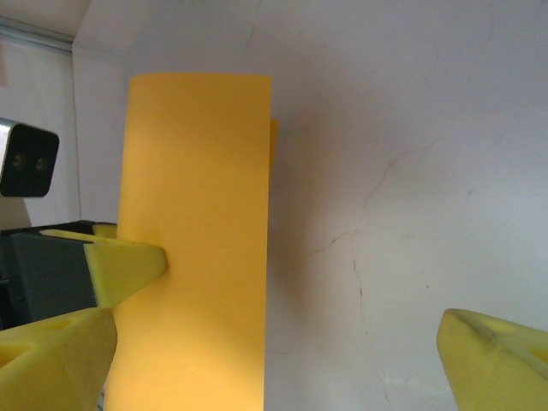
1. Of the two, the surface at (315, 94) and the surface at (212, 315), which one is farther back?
The surface at (315, 94).
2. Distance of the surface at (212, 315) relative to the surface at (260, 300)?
About 1.0 inches.
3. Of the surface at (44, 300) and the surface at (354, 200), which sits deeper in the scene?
The surface at (354, 200).
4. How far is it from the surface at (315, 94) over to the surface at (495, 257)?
About 5.5 inches.
